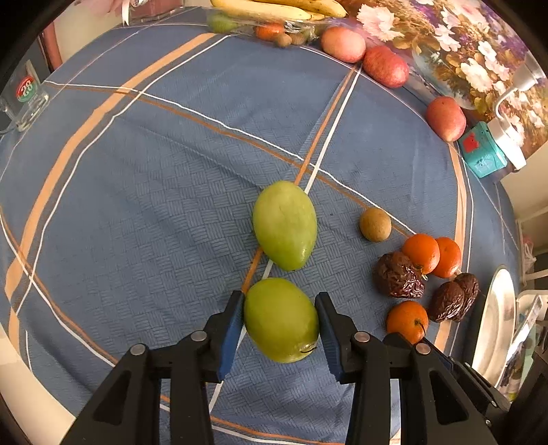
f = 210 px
| the point at (284, 272) or the point at (339, 67) in front | the point at (284, 272) |
| range to the point at (264, 285) | 107 mm |
| the point at (345, 330) camera depth | 80 mm |
